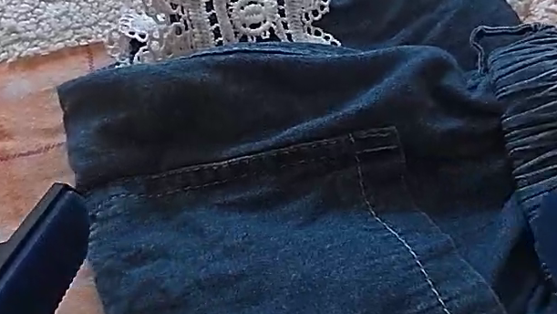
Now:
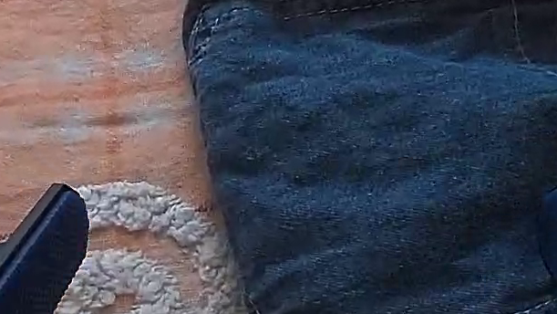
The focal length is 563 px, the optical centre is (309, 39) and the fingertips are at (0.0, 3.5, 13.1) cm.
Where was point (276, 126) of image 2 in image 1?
[153, 305]
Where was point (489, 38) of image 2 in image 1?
[335, 199]
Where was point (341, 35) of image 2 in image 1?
[204, 211]
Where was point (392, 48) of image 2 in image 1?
[246, 222]
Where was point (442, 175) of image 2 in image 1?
out of view
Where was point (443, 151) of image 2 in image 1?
out of view
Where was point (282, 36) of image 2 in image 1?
[154, 216]
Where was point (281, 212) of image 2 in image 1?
out of view
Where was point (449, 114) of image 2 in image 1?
[289, 289]
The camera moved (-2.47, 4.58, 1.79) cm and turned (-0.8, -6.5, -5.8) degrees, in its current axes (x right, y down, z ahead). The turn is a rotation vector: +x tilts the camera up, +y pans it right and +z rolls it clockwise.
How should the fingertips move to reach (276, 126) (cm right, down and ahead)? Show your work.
Match in image 1: (153, 305)
Lens distortion: too large to triangulate
Depth ≈ 12.1 cm
Right of the camera = (x − centre x) × depth ÷ focal length = (276 − 309) × 12.1 ÷ 563 = -0.7 cm
Down from the camera = (y − centre y) × depth ÷ focal length = (126 − 39) × 12.1 ÷ 563 = 1.9 cm
From the fingertips = (right, down, depth) − fingertips = (-0.7, 1.9, 12.1) − (0.0, 3.5, 13.1) = (-0.7, -1.6, -1.0) cm
Would the fingertips close on that exact spot? maybe
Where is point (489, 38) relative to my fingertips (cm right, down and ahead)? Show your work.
Match in image 1: (335, 199)
Lens distortion: small
With the camera's turn undone = (335, 199) rotated by (0.8, 6.5, 5.8) degrees = (383, 197)
Shift in y = 197 − 38 = 159 px
Pixels from centre = 197 − 39 = 158 px
Depth = (focal length × move down − pixels from centre × move ahead) ÷ shift = (563 × 4.58 − 158 × 1.79) ÷ 159 = (2578.54 − 282.82) ÷ 159 = 2295.72 ÷ 159 = 14.4 cm
Right of the camera ≈ 4.8 cm
Down from the camera ≈ 0.0 cm
From the fingertips = (right, down, depth) − fingertips = (4.8, 0.0, 14.4) − (0.0, 3.5, 13.1) = (4.8, -3.5, 1.3) cm
Would the fingertips close on that exact spot? no
